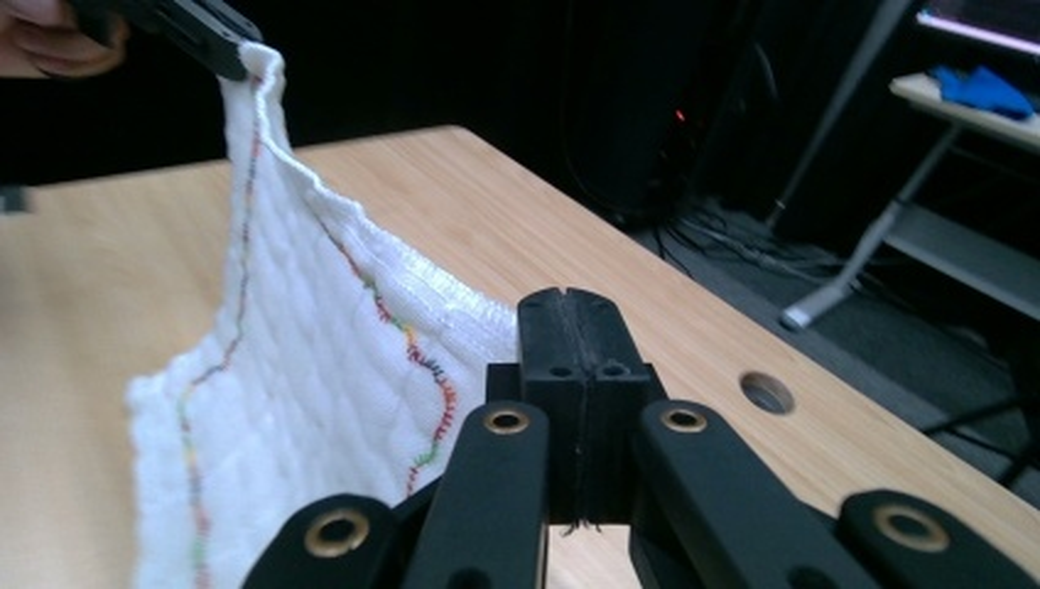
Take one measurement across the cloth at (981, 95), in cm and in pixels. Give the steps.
Actual size ~ 10.9 cm
Endpoints: (978, 109), (989, 71)
Apparent size = sqrt((989 - 978)**2 + (109 - 71)**2) = 40 px
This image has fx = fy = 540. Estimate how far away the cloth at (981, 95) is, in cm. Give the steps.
Distance = focal length * actual size / apparent size = 540 * 10.9 / 40 = 147.2 cm
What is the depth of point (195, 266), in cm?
44.2
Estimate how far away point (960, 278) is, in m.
1.670
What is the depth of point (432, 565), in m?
0.048
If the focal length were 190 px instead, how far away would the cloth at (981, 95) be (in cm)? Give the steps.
Distance = focal length * actual size / apparent size = 190 * 10.9 / 40 = 51.8 cm
